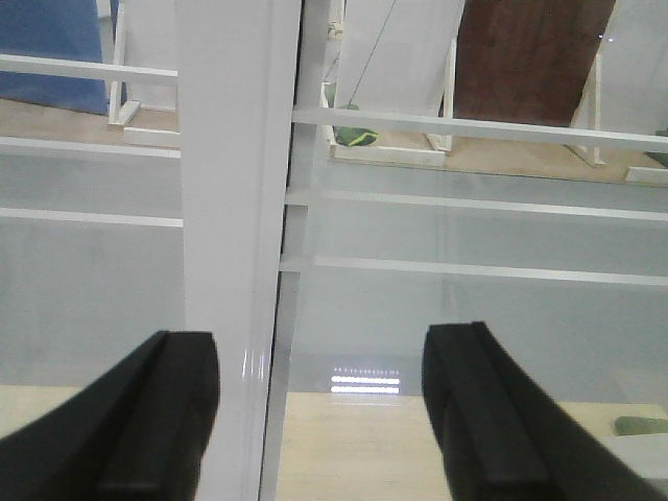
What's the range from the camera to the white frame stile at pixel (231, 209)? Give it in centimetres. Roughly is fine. 40 cm
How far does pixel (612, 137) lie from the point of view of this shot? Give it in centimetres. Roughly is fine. 39 cm
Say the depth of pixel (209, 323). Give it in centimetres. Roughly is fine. 46 cm
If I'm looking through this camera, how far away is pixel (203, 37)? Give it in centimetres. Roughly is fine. 34 cm
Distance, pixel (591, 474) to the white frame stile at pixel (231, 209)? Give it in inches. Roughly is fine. 14 in
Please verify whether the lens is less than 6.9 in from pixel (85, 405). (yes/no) yes
